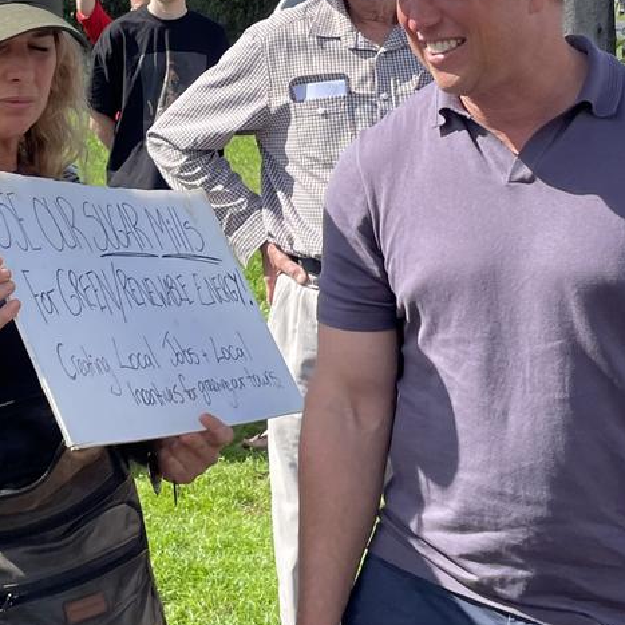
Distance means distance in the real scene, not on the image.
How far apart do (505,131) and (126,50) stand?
4.60 meters

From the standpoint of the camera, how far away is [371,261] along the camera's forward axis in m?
2.14

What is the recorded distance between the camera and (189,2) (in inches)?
1137

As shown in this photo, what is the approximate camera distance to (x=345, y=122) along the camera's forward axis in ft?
11.8

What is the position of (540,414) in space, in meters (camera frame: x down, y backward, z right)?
(0.14, -1.95, 0.31)

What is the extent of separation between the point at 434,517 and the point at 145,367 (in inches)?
19.0

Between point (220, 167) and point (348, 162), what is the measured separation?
1.74 metres

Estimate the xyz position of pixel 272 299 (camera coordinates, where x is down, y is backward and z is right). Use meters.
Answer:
(-0.04, -3.80, -0.11)

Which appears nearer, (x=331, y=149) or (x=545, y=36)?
(x=545, y=36)

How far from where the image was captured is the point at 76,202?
2.17 metres

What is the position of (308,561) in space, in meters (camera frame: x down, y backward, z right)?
(0.39, -2.18, -0.01)

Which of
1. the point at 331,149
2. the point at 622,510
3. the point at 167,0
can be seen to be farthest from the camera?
the point at 167,0

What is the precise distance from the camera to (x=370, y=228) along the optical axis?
216 centimetres

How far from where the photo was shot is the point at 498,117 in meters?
2.05

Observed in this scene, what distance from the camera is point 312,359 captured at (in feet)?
11.7

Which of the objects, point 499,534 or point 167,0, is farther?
point 167,0

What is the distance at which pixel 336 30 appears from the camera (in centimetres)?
361

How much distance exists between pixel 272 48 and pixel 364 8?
26 centimetres

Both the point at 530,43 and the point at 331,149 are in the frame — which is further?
the point at 331,149

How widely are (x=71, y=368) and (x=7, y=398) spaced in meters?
0.17

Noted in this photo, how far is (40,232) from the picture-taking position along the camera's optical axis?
80.6 inches

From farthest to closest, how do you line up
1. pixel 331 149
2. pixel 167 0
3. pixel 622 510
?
pixel 167 0 > pixel 331 149 > pixel 622 510

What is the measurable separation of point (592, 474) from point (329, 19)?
197 cm
